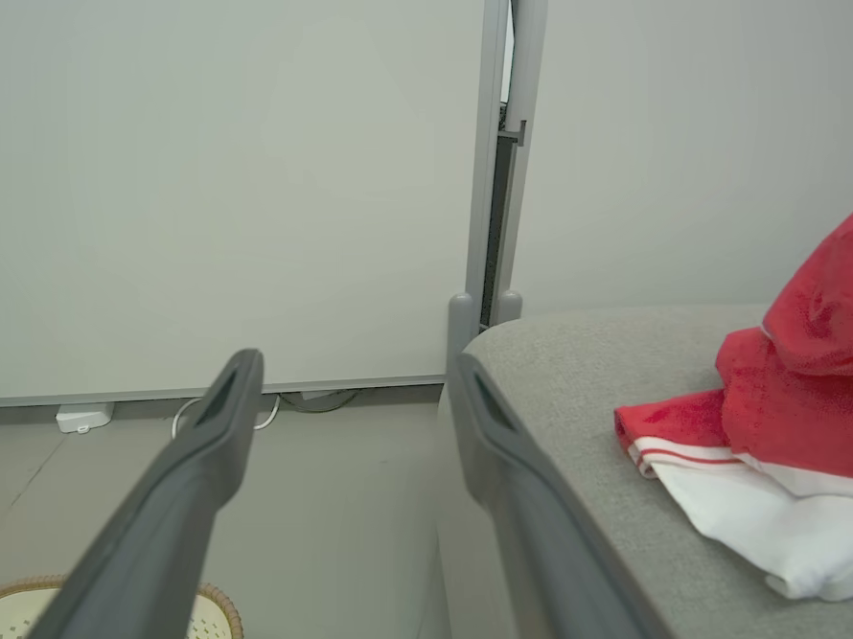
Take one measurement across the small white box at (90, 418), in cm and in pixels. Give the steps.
Physical size ≈ 9.7 cm
Edge pixels: (57, 420), (110, 417)
Size in the image = sqrt((110 - 57)^2 + (420 - 417)^2) = 53 px
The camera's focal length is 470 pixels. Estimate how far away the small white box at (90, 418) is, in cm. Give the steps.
Distance from the camera = focal length * physical size / size in the image = 470 * 9.7 / 53 = 86.0 cm
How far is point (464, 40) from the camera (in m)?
0.583
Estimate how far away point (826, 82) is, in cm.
60.5
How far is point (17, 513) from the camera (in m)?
0.717
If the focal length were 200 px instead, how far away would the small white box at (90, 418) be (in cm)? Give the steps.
Distance from the camera = focal length * physical size / size in the image = 200 * 9.7 / 53 = 36.6 cm
